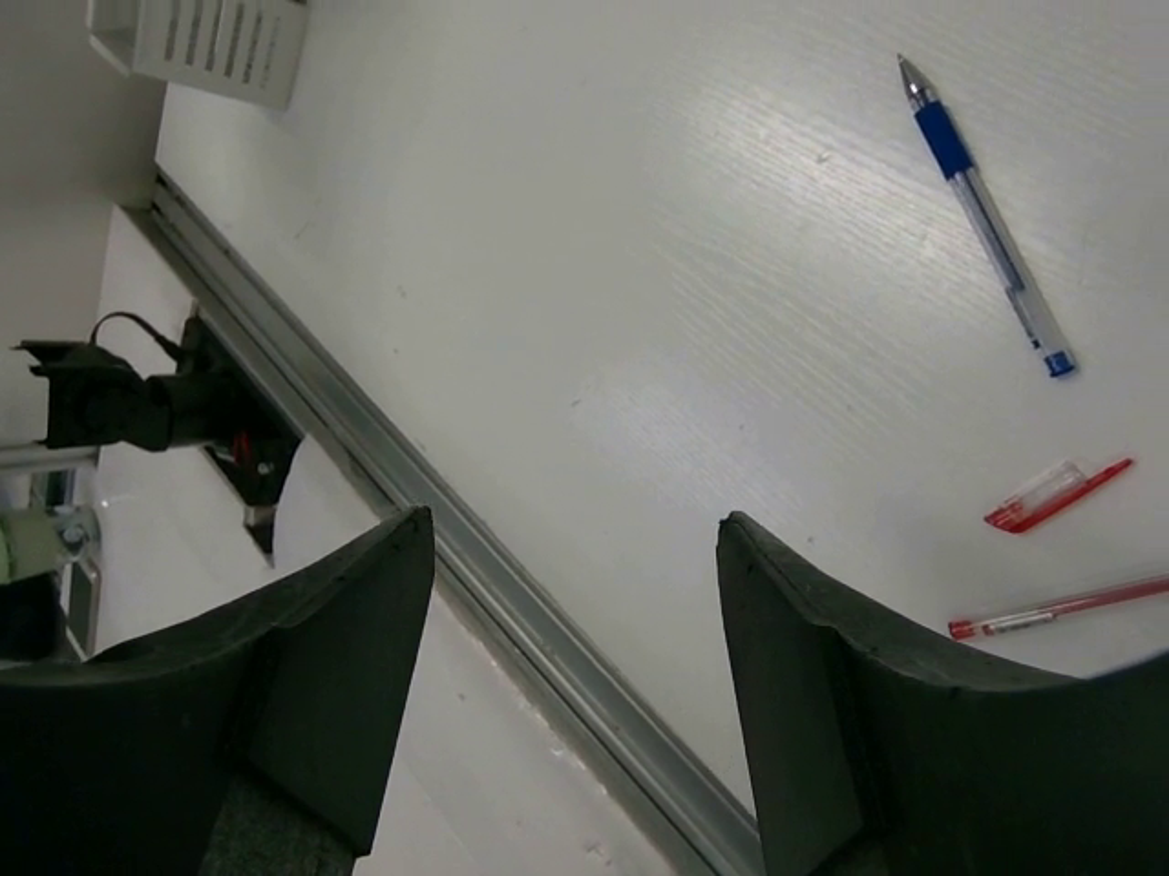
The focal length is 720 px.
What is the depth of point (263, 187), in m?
0.569
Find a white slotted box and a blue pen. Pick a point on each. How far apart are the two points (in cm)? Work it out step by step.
White slotted box: at (225, 46), depth ≈ 48.5 cm
Blue pen: at (936, 123), depth ≈ 26.8 cm
Difference in the image plane ≈ 41.0 cm
Depth difference = 48.5 - 26.8 = 21.7 cm
Distance = √(difference in the image plane² + depth difference²) = √(41.0² + 21.7²) = 46.4 cm
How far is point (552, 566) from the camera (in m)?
0.421
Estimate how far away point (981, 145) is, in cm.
26.5
